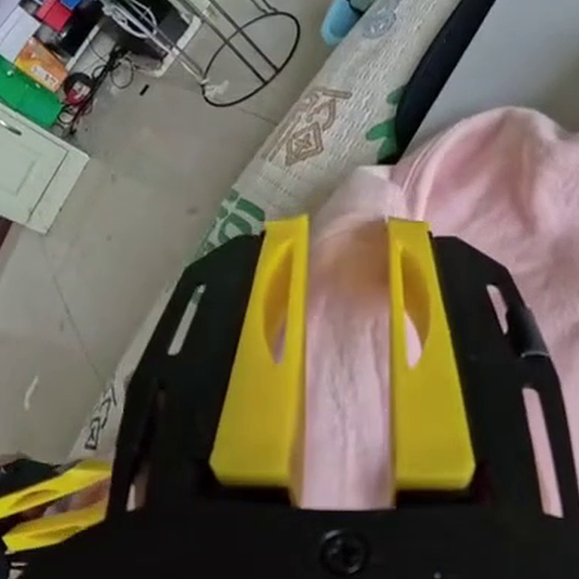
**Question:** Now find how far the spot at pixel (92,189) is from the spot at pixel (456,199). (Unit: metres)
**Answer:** 1.77 metres

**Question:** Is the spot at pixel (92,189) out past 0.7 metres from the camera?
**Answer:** yes

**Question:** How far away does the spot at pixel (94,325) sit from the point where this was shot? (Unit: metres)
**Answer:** 1.38 metres

